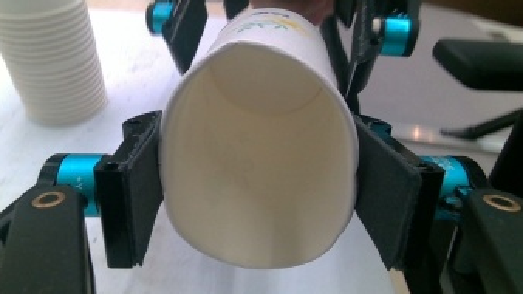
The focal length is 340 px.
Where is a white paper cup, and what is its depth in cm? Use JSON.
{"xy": [265, 208], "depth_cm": 10.5}
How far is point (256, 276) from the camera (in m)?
0.199
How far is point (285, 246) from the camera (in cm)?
9.8
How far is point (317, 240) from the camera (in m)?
0.094
